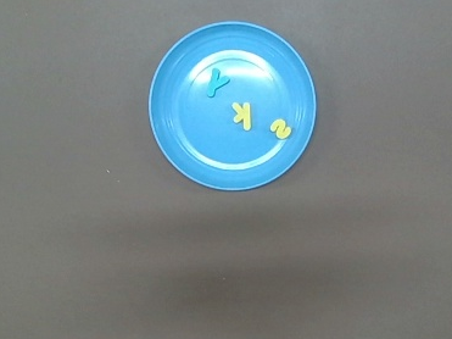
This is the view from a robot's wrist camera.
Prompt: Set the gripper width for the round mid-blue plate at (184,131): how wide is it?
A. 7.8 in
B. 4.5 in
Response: A

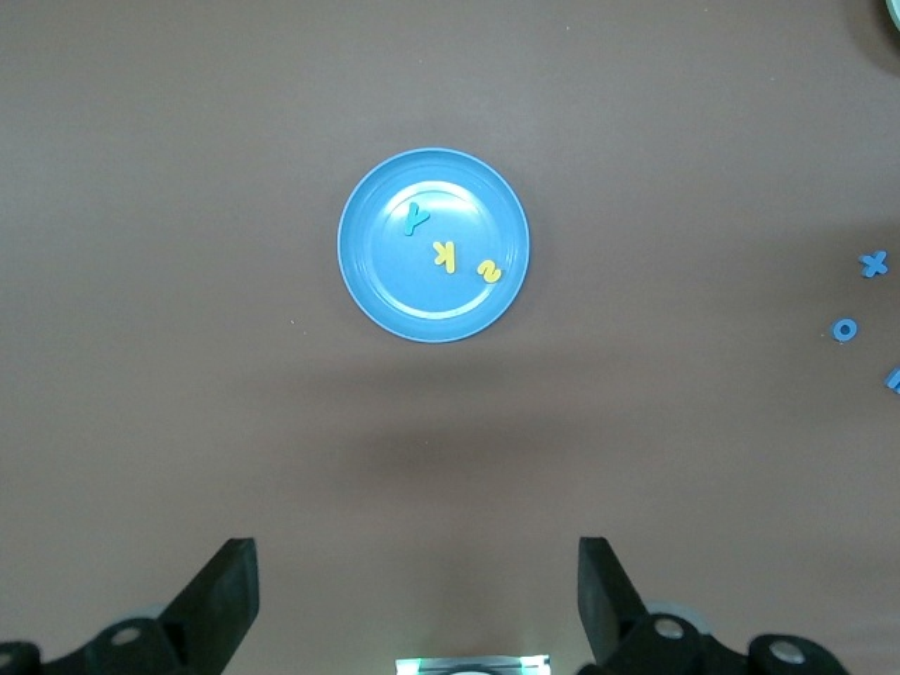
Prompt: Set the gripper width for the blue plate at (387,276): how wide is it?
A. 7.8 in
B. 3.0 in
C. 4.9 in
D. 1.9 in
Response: A

